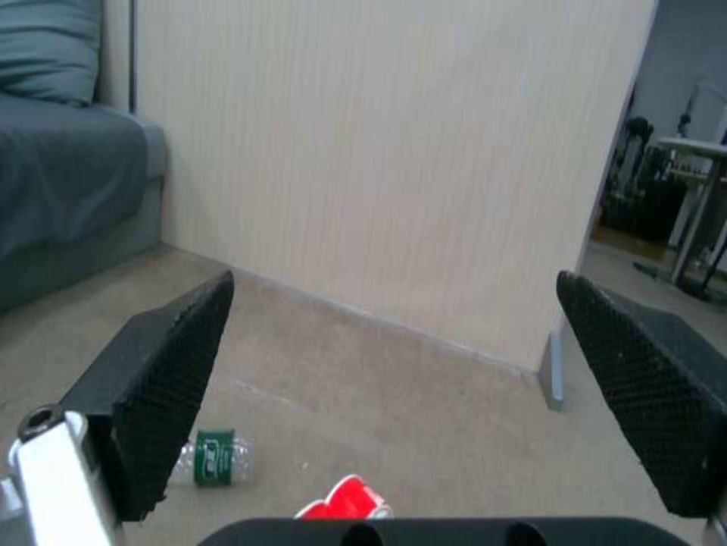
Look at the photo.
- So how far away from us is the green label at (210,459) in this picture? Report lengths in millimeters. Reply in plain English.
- The camera is 549 millimetres from the green label at (210,459).
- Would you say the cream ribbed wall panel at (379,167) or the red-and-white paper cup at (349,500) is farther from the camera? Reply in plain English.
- The cream ribbed wall panel is more distant.
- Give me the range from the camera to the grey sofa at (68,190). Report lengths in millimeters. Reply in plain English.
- Its depth is about 811 millimetres.
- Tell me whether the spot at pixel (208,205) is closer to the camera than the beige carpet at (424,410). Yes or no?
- No.
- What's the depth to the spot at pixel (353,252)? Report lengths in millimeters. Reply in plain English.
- The camera is 1133 millimetres from the spot at pixel (353,252).
